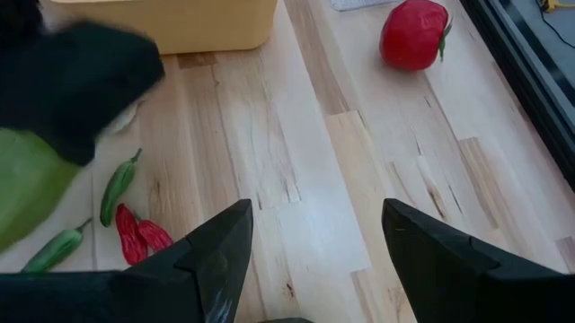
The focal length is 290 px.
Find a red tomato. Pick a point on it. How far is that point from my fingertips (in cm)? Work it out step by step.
Where the fingertips would meet: pixel (321, 212), depth ≈ 10.9 cm
Red tomato: pixel (414, 30), depth ≈ 27.6 cm
Forward = object depth − fingertip depth = 27.6 − 10.9 = 16.7 cm
Right of the fingertips ≈ 10.6 cm
Down from the fingertips ≈ -14.5 cm
Straight-line distance = √(forward² + right² + down²) = √(16.7² + 10.6² + (-14.5)²) = 24.5 cm
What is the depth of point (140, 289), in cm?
4.1
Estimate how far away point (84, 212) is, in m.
0.244
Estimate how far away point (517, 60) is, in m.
0.328
